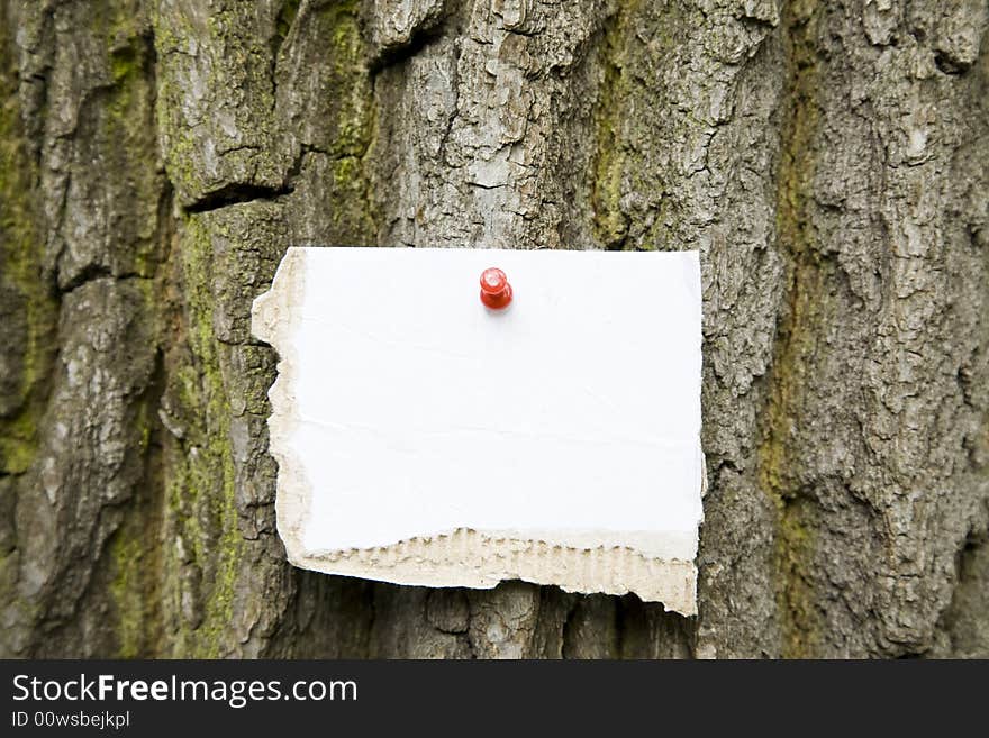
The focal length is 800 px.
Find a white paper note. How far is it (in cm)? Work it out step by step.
Location: (489, 417)
Endpoints: (273, 386), (698, 447)
Apparent size = sqrt((698 - 273)^2 + (447 - 386)^2) = 429 px
Real size ≈ 12.7 cm
Distance = focal length * real size / apparent size = 800 * 12.7 / 429 = 23.7 cm
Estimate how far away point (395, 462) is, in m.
0.24
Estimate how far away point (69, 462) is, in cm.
25.8
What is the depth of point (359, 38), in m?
0.25
